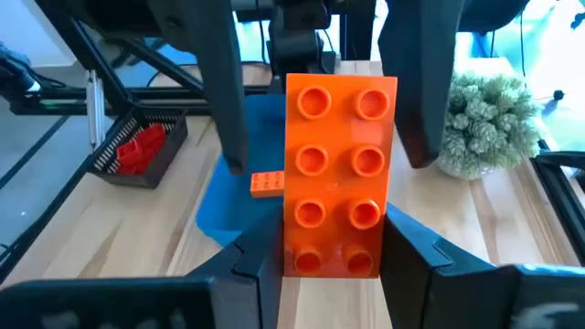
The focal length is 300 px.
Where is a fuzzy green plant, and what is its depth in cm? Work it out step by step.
Location: (492, 132)
Edge pixels: (485, 171), (502, 75)
Apparent size = sqrt((502 - 485)**2 + (171 - 75)**2) = 97 px
True size ~ 11.7 cm
Distance = focal length * true size / apparent size = 300 * 11.7 / 97 = 36.2 cm
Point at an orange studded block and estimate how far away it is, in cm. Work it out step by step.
Location: (340, 105)
Edge pixels: (337, 277), (341, 76)
Apparent size = sqrt((341 - 337)**2 + (277 - 76)**2) = 201 px
True size ~ 6.1 cm
Distance = focal length * true size / apparent size = 300 * 6.1 / 201 = 9.1 cm
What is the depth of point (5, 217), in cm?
170.6
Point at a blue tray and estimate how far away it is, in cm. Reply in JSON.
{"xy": [230, 209], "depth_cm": 43.8}
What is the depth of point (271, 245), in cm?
7.6
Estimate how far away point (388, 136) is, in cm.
8.7
